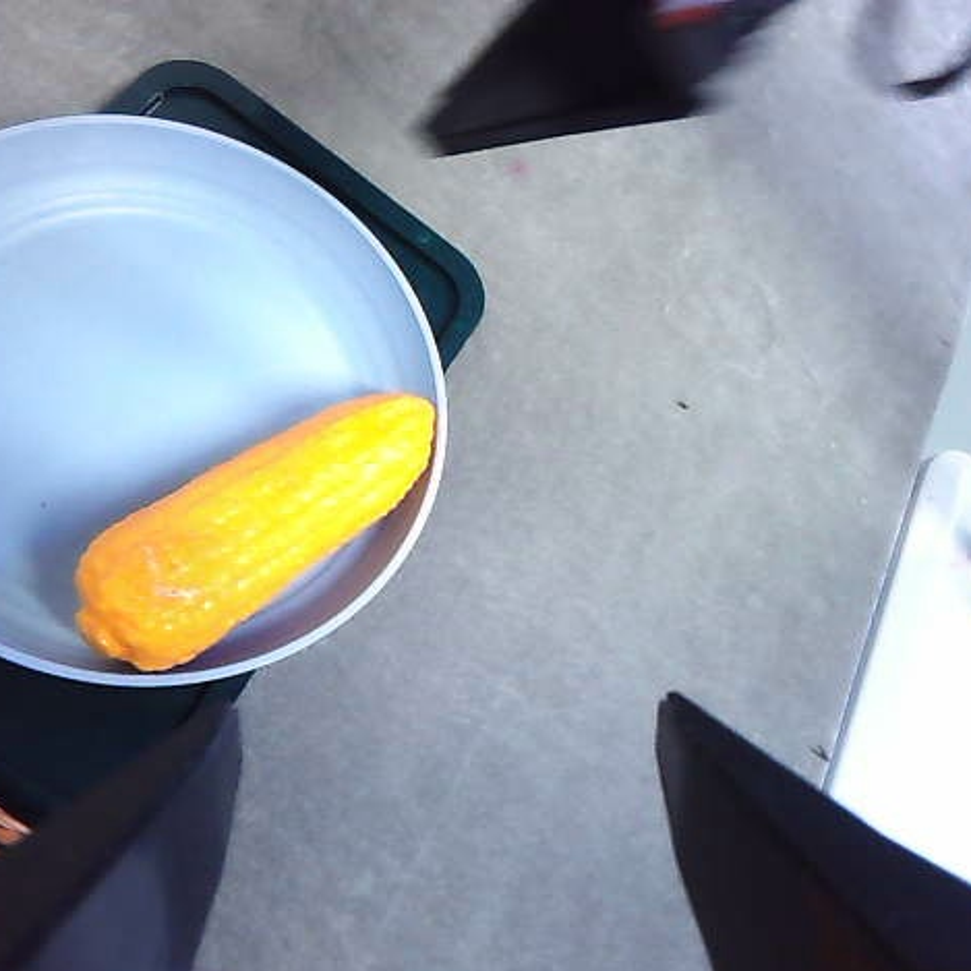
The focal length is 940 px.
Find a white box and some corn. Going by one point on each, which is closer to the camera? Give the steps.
White box: at (955, 663), depth ≈ 44.7 cm
Corn: at (255, 531), depth ≈ 28.0 cm
Compare the depths: 28.0 < 44.7
Closer: corn
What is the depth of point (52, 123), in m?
0.318
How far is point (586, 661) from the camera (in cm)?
37.4
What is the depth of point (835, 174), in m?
0.521
